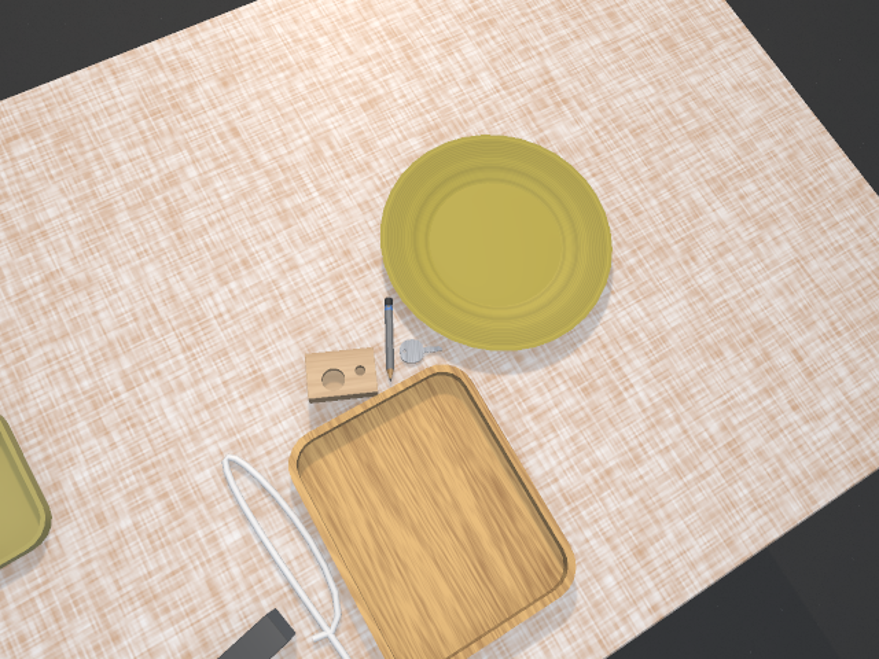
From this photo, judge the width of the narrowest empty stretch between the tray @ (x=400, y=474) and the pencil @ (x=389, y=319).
~0.3 inches
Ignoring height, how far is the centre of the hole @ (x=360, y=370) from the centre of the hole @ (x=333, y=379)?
~1.1 inches
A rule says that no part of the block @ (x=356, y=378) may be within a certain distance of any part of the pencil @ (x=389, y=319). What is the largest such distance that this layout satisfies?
~0.4 inches
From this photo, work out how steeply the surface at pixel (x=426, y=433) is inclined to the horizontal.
~0 degrees
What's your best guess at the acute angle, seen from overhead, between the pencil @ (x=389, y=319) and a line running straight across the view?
~87 degrees
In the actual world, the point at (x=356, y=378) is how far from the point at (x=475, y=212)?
~8.9 inches
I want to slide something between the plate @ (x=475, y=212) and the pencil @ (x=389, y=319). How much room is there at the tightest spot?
~0.4 inches
